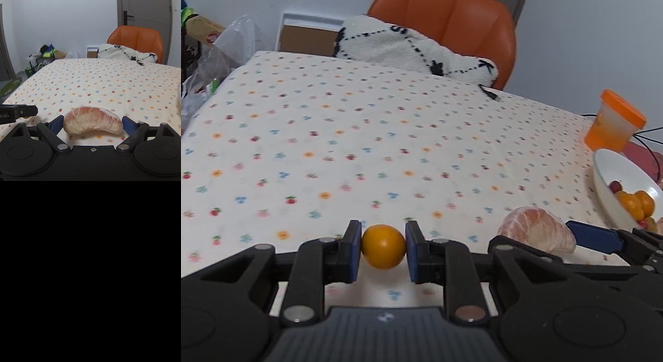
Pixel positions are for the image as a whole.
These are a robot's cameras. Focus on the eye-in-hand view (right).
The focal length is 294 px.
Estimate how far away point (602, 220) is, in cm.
27.1
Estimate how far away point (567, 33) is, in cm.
113.8
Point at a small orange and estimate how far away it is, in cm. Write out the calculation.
Pixel: (383, 246)
Edge pixels: (383, 224), (383, 269)
Span in the image = 269 - 224 = 45 px
Real span ≈ 2.2 cm
Depth = focal length × real span / span in the image = 294 × 2.2 / 45 = 14.4 cm
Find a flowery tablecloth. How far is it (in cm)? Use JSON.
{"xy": [349, 139], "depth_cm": 27.3}
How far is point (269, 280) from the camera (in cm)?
8.4
